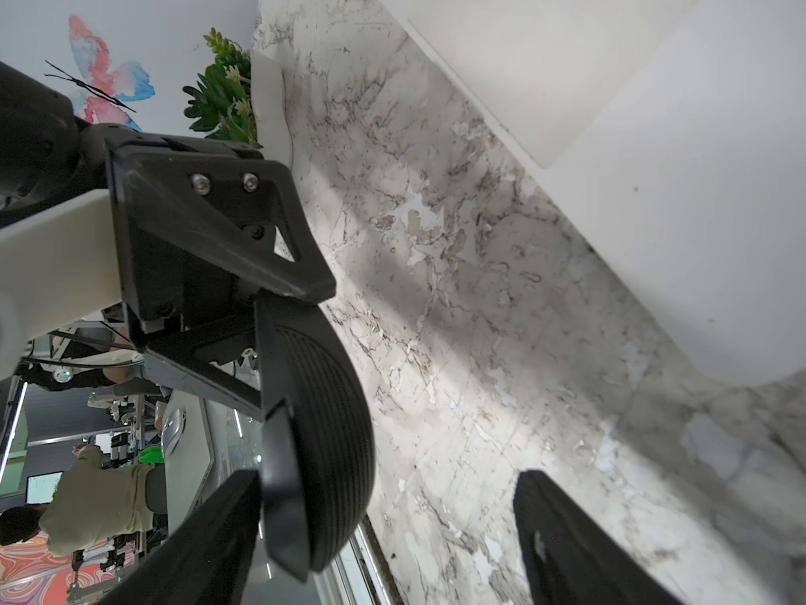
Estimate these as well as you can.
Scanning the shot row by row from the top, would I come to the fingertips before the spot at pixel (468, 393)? No.
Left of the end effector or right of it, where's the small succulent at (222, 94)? Left, no doubt.
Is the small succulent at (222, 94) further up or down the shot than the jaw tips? The small succulent at (222, 94) is further up in the shot.
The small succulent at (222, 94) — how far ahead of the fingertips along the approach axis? The small succulent at (222, 94): 0.330 metres.
